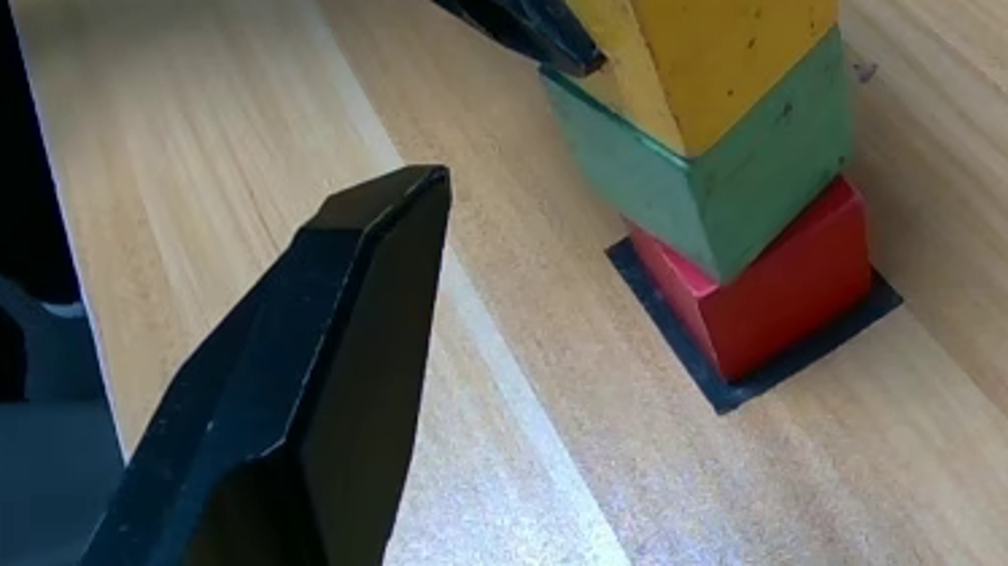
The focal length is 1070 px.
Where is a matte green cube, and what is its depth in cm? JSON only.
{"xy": [720, 203], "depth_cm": 20.3}
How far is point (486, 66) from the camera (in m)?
0.327
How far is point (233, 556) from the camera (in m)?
0.078
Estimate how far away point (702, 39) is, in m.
0.176
